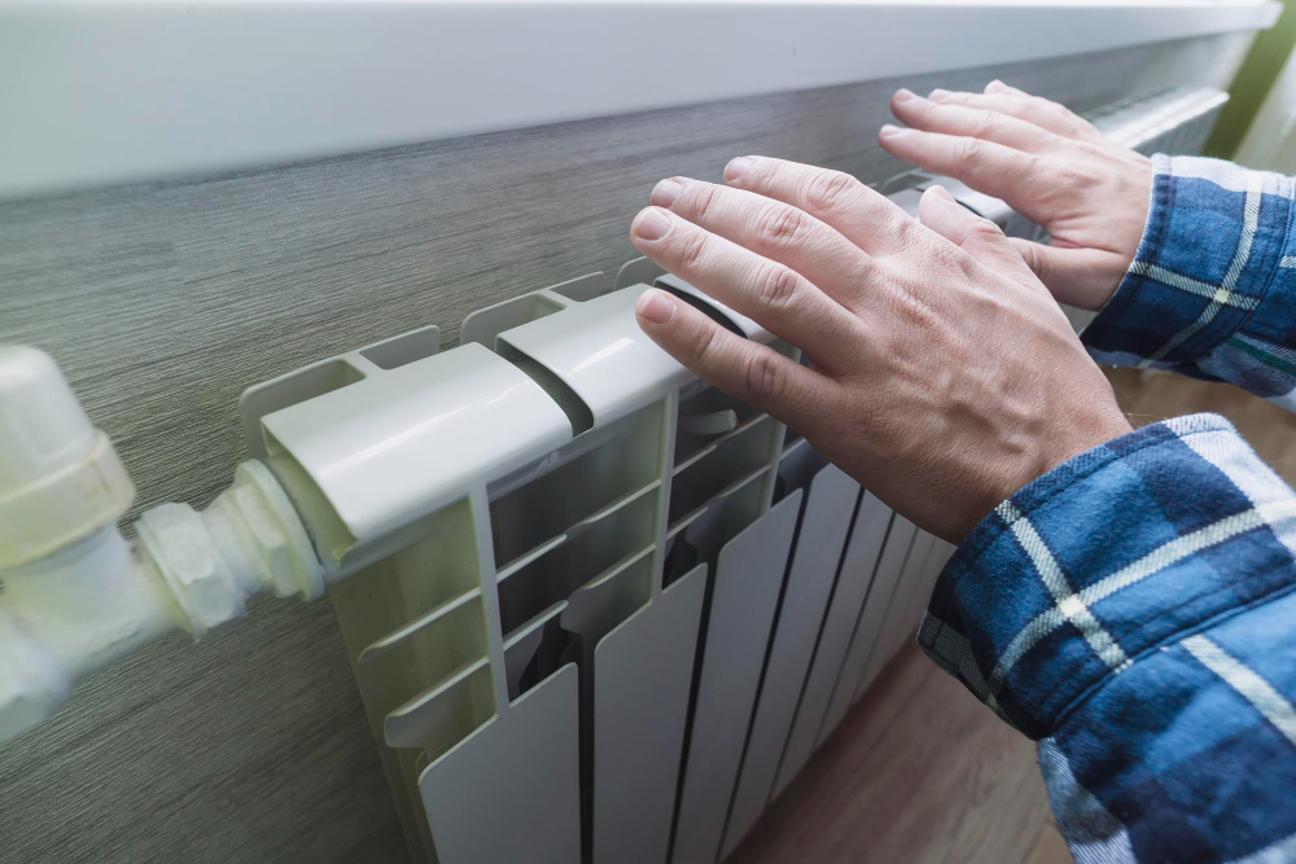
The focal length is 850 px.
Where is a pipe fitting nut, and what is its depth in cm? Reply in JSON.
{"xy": [191, 566], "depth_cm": 23.8}
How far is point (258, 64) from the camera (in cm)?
24.0
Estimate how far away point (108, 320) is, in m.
0.270
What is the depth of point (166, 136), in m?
0.234
